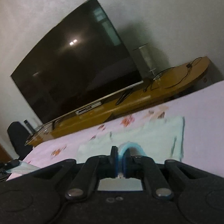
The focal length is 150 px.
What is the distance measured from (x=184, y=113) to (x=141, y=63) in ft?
2.42

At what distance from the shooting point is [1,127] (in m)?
2.46

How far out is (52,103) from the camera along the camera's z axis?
1.33 m

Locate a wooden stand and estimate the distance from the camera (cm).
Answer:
(134, 100), 96.5 cm

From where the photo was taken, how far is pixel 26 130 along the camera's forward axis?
2167 mm

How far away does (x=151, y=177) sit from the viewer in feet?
0.23

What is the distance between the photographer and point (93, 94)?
1154 mm

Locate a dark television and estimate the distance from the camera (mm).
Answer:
(76,72), 1091 mm

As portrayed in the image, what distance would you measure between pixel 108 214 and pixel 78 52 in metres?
1.08

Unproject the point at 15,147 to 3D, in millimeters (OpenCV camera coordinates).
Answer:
(-1729, 626, 2227)

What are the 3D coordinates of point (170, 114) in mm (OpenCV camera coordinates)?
(201, 7, 493)

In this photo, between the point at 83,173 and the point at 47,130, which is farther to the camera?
the point at 47,130

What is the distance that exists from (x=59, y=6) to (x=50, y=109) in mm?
991

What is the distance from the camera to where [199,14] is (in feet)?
2.64

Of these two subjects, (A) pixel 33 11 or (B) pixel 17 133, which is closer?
(A) pixel 33 11

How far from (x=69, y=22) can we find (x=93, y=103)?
66.0 centimetres

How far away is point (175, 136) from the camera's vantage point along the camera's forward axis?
15.51 inches

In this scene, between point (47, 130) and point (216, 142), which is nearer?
point (216, 142)

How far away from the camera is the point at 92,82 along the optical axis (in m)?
1.10
